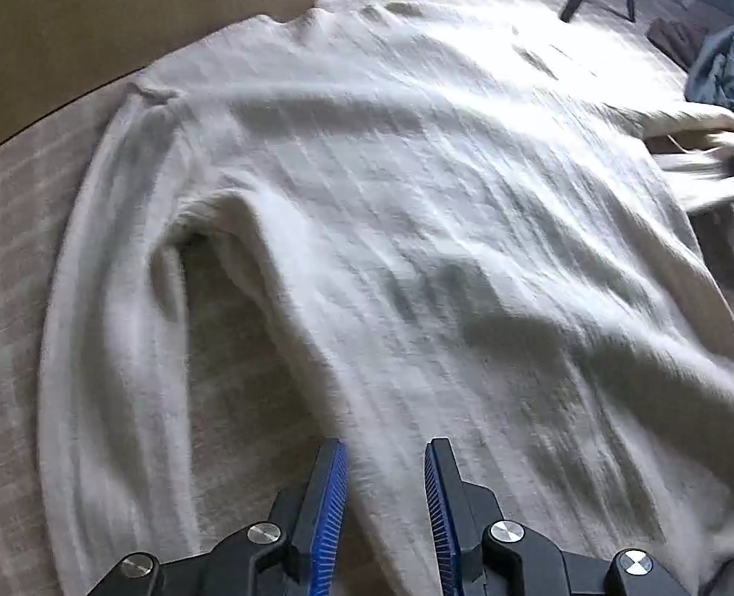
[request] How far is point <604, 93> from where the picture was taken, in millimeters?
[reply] 399
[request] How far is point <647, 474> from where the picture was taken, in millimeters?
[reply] 212
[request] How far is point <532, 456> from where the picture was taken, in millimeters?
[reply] 220
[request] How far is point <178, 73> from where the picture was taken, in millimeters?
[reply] 333
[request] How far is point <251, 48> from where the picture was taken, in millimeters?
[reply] 352
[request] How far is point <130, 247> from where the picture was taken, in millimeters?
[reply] 268
